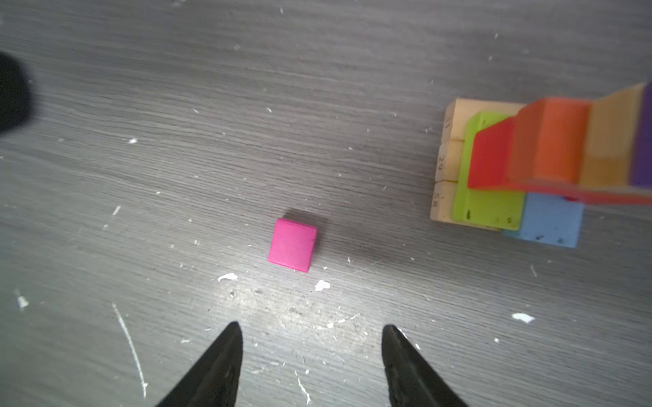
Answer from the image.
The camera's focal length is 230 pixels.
Which side of the green block at <487, 208> would I tap, right or left as seen in the image, to move it closer to the pink cube at <295, 236>? Answer: Right.
A tool is carried from the pink cube at <295, 236> straight over to the green block at <487, 208>. Does it head right or left in the picture? Answer: Right.
